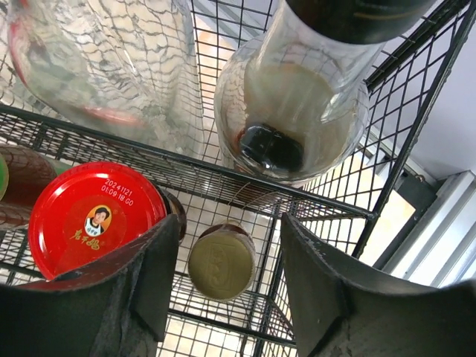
required lateral move for the red-lidded jar at (x=93, y=216): left
side offset the yellow-lidded jar at (x=222, y=262): left by 0.3 cm
gap fingertips the dark sauce bottle: 7.0 cm
depth of the yellow-lidded jar at (x=222, y=262): 12.7 cm
